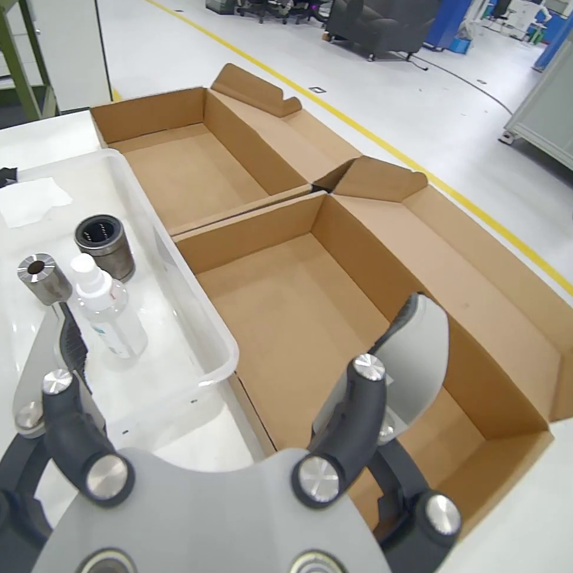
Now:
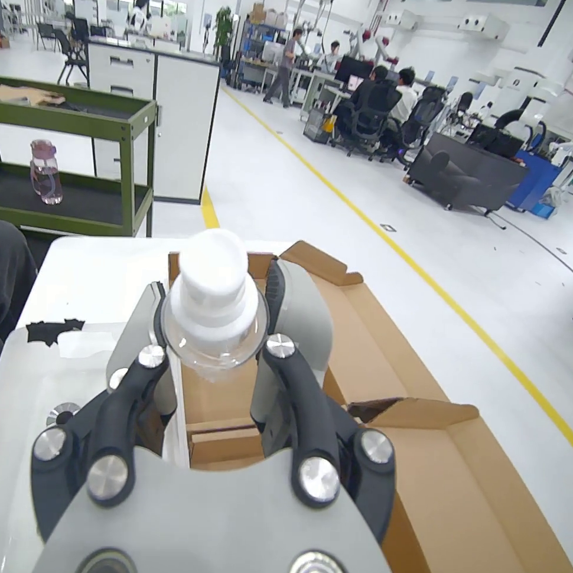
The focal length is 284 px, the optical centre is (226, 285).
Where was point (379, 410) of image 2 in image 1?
[339, 177]
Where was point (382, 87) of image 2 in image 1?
out of view
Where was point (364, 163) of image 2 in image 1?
[279, 27]
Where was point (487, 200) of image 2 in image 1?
[407, 43]
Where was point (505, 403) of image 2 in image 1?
hidden
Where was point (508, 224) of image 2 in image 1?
[429, 65]
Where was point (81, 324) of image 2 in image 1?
[13, 172]
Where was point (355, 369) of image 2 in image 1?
[311, 166]
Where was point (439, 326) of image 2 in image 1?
hidden
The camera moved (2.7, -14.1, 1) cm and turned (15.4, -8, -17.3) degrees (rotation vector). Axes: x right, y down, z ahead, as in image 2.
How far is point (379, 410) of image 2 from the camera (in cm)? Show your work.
In image 1: (339, 177)
Lens distortion: too large to triangulate
Depth: about 34.8 cm
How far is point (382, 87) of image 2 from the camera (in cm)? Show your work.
In image 1: out of view, so can't triangulate
Depth: about 335.2 cm
